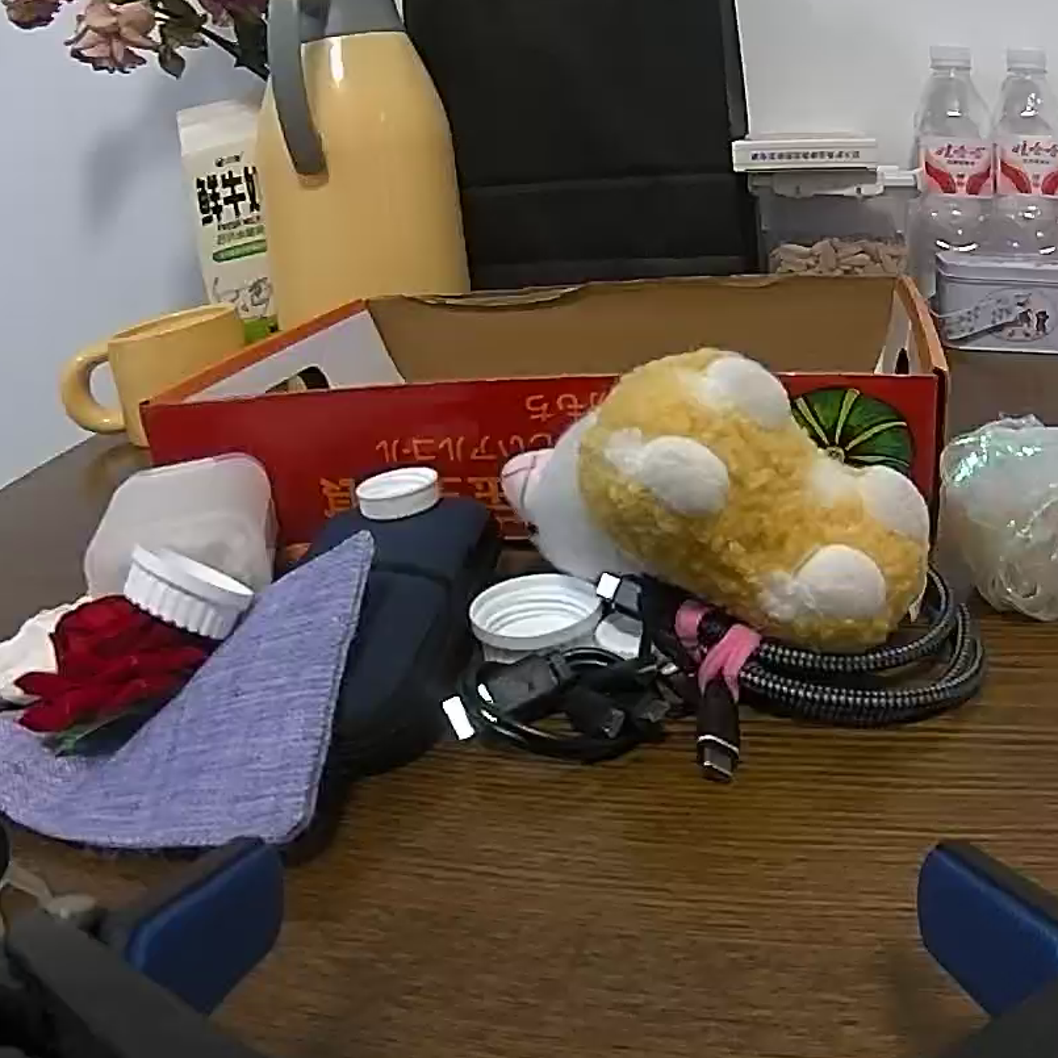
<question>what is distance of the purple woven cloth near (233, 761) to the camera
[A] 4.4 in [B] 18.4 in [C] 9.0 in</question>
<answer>C</answer>
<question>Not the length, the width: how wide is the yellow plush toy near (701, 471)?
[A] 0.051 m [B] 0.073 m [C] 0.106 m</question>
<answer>A</answer>
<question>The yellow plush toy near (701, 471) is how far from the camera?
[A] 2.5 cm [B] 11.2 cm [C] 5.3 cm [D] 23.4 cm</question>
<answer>D</answer>
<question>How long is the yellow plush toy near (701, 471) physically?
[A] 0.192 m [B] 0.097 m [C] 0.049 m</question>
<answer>B</answer>
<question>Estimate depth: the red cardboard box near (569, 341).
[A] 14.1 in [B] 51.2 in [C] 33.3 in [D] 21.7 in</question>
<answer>D</answer>
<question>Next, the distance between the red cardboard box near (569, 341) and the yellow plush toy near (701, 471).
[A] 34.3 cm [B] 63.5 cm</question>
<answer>A</answer>
